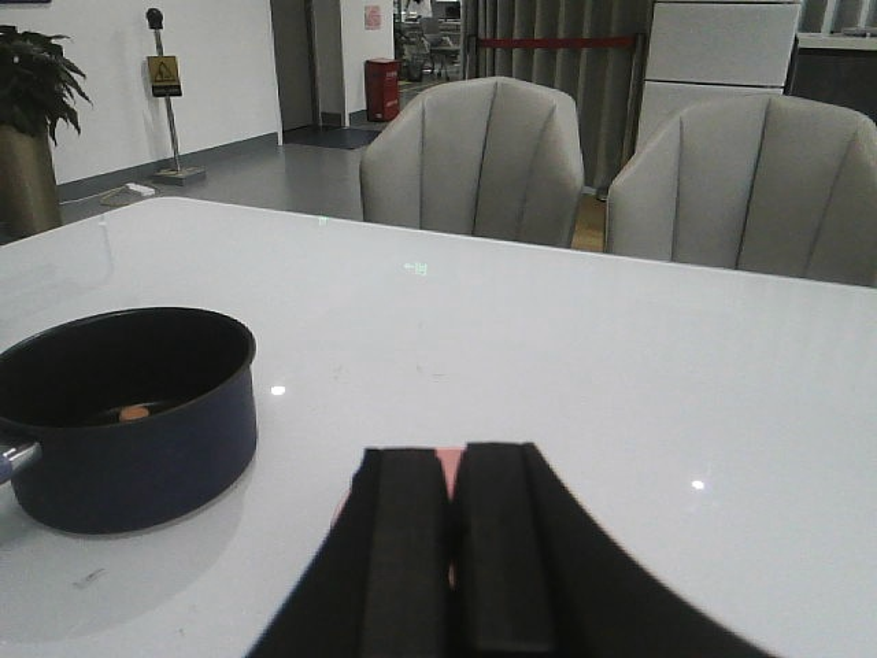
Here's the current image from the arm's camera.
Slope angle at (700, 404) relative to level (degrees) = 0
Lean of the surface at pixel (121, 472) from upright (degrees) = 7
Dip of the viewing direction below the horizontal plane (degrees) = 26
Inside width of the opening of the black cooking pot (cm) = 16.1
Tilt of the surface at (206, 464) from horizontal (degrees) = 84
